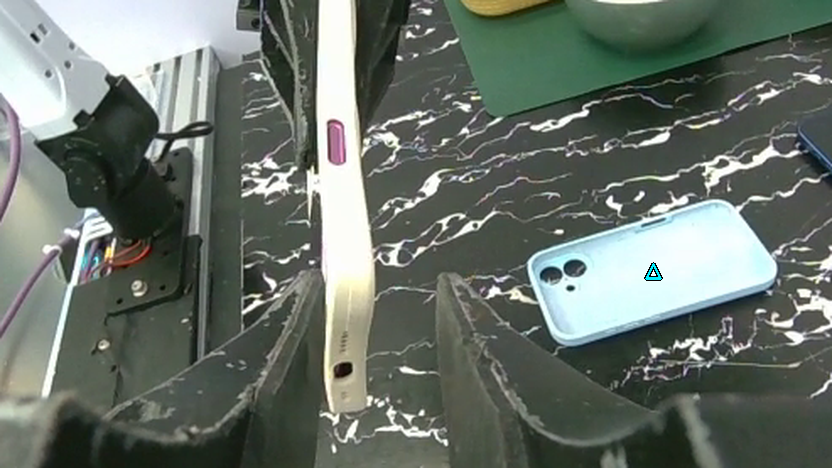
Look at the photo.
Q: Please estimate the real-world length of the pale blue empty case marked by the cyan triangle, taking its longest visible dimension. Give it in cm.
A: The physical length of the pale blue empty case marked by the cyan triangle comes to roughly 15.4 centimetres.
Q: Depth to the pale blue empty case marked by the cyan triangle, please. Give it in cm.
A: Measured from the camera, the pale blue empty case marked by the cyan triangle is 45.4 centimetres away.
